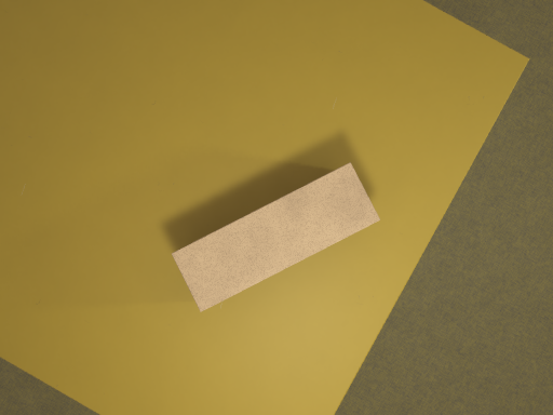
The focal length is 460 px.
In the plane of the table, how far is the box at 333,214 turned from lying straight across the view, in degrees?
27
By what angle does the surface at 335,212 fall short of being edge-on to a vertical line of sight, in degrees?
90
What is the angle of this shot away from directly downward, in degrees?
2
